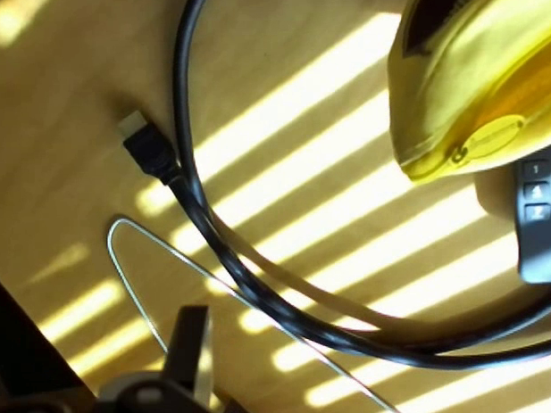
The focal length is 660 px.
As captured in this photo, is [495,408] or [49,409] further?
[495,408]

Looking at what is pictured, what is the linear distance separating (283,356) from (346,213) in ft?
0.321

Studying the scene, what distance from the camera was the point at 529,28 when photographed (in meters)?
0.226

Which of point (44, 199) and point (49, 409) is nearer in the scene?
point (49, 409)

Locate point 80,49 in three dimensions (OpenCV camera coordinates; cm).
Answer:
(-10.1, -8.1, 34.3)

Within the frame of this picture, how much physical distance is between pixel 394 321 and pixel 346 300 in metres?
0.027

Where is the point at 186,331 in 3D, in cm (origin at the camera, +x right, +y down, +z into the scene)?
(-1.9, 2.7, 14.0)

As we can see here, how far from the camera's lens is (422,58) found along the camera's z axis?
230 millimetres

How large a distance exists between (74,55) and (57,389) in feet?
4.048

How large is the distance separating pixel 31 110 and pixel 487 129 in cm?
25.0

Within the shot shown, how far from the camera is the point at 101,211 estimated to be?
374 mm

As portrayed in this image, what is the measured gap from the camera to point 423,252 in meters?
0.323

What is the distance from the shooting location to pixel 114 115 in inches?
13.82

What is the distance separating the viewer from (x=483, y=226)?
309 millimetres

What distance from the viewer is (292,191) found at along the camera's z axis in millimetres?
334

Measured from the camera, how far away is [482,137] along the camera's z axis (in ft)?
0.753

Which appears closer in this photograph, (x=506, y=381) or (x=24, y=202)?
(x=506, y=381)
